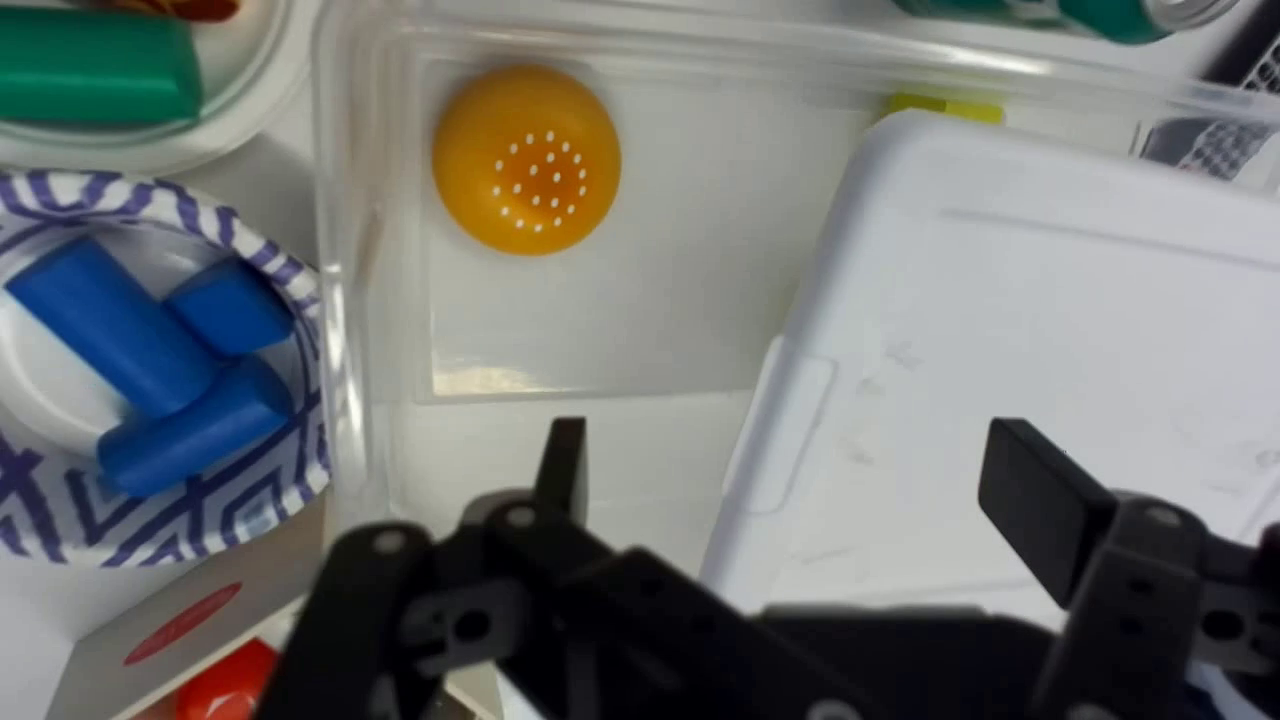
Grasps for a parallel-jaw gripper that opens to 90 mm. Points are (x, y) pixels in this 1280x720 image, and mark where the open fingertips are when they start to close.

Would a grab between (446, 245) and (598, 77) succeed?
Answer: No

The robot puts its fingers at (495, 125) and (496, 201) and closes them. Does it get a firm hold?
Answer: No

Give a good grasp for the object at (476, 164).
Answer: [[514, 34], [542, 271]]

